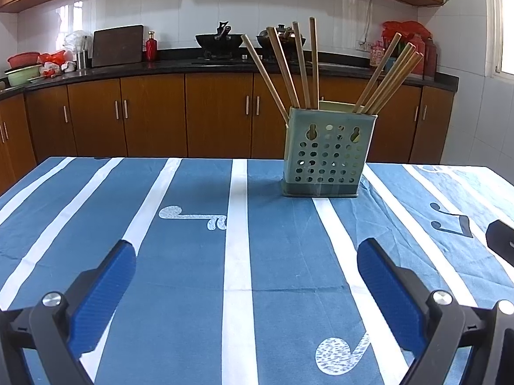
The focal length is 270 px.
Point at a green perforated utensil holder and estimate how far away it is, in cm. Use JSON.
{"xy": [327, 144], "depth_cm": 38.7}
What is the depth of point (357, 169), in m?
0.404
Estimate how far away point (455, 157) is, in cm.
158.5
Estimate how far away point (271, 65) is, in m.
1.411
